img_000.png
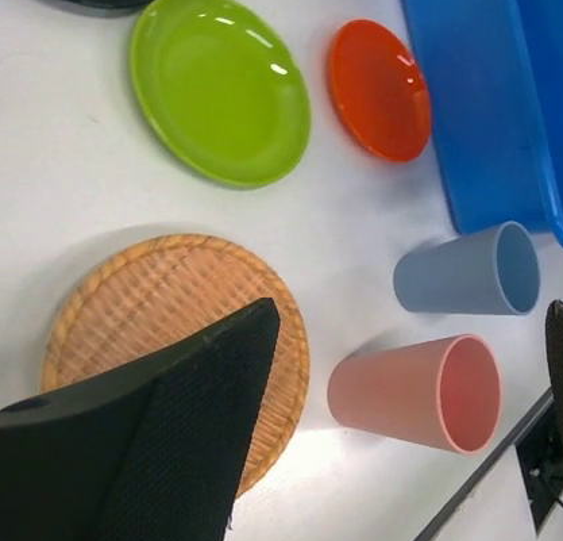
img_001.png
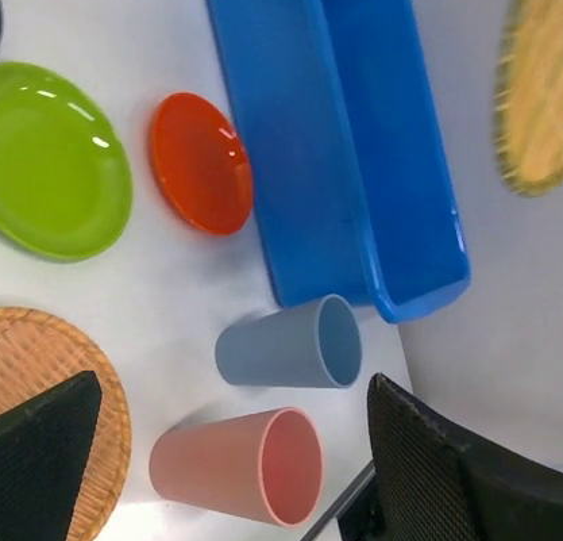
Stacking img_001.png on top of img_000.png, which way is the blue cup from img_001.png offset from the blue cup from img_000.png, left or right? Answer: Left
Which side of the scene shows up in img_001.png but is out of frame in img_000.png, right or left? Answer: Right
